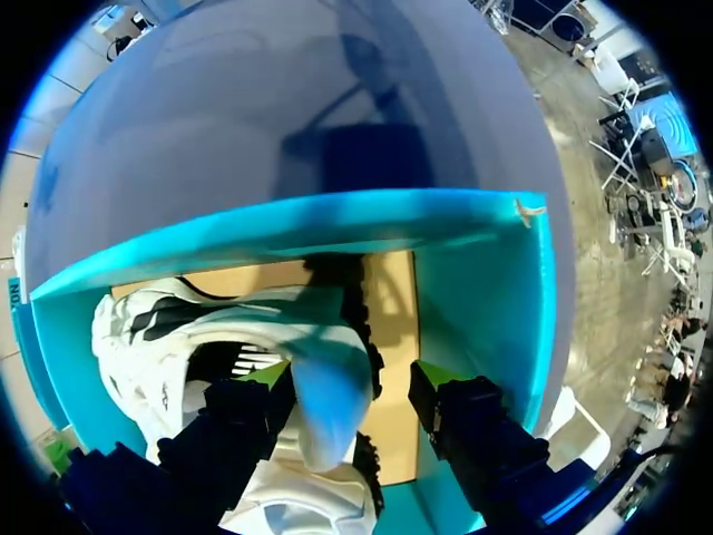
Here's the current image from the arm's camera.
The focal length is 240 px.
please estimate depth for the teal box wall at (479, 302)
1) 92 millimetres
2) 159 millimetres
1

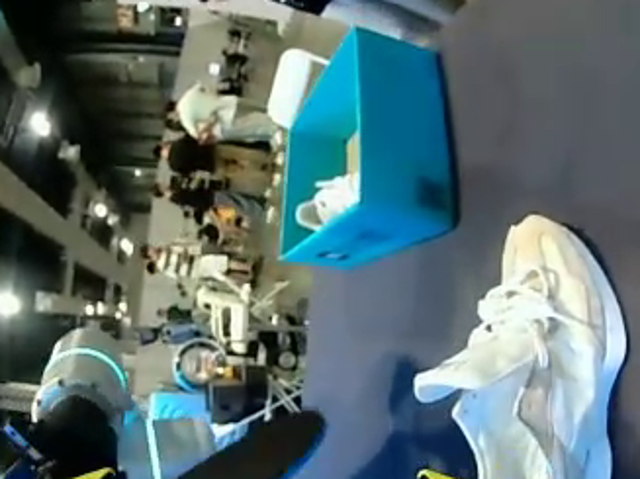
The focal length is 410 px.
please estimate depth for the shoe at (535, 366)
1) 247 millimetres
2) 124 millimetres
1

